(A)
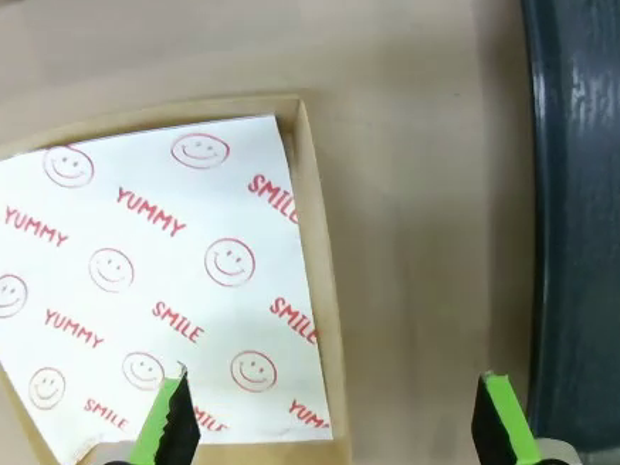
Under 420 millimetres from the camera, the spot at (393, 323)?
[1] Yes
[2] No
1
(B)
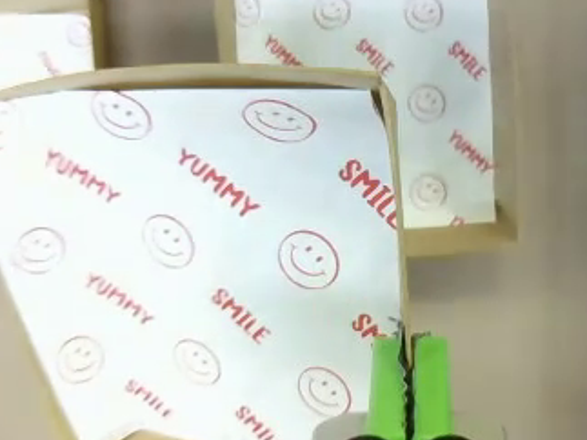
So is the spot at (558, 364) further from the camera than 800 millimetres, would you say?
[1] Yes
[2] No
2
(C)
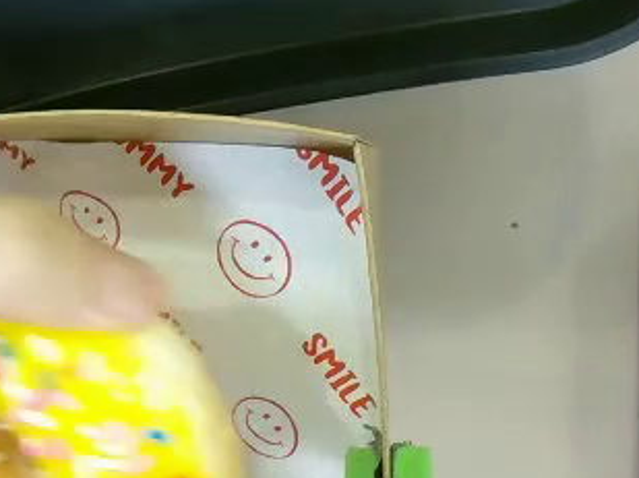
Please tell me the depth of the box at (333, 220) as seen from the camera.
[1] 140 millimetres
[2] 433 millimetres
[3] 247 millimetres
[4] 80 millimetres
1
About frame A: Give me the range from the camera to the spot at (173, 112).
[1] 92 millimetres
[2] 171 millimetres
2
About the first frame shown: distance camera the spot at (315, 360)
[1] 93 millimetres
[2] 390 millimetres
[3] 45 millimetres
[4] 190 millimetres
4
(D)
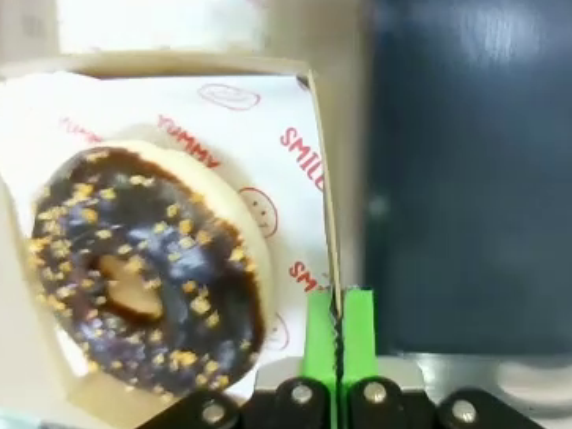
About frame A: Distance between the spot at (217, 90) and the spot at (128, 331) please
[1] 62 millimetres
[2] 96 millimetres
2
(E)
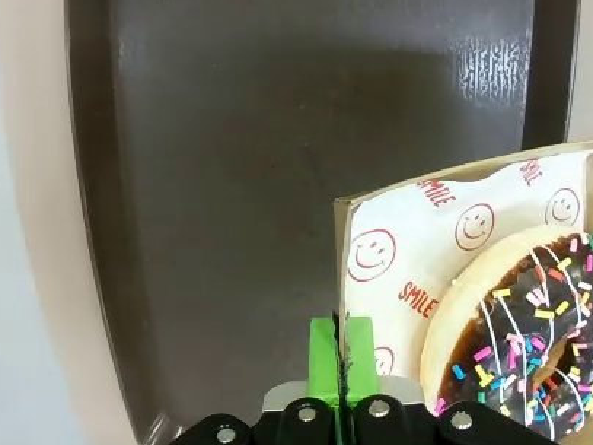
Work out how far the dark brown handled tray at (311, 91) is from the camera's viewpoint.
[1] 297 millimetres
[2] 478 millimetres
1
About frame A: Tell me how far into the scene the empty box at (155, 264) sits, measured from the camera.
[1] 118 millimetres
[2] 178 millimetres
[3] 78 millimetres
2
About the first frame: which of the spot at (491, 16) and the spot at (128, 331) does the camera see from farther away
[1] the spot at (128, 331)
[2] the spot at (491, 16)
1
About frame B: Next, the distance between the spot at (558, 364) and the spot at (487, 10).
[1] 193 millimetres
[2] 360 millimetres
1
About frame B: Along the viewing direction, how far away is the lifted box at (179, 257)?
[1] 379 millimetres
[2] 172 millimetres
2
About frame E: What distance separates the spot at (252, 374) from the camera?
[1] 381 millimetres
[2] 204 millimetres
1
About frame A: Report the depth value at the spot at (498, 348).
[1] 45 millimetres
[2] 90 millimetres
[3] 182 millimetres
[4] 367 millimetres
3
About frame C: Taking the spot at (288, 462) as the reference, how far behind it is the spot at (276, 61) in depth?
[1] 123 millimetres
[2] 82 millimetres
1
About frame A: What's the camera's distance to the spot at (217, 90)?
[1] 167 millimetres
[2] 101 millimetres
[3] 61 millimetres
1
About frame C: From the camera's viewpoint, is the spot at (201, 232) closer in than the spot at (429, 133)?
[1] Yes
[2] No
1
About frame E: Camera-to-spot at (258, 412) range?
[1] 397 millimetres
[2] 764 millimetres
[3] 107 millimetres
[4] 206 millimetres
1
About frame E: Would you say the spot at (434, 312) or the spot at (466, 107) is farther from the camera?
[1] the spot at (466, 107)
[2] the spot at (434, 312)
1
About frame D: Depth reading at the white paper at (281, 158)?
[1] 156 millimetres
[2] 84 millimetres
1
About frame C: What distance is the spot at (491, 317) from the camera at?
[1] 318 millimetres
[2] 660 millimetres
1
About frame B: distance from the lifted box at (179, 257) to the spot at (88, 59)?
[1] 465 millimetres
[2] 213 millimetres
2
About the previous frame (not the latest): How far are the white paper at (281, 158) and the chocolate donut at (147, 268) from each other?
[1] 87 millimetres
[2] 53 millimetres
2
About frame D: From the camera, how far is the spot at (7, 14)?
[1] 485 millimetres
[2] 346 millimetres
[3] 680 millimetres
2
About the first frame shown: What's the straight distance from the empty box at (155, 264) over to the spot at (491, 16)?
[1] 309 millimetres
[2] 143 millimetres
2
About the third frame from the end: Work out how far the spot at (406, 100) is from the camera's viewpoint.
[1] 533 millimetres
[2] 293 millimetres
2
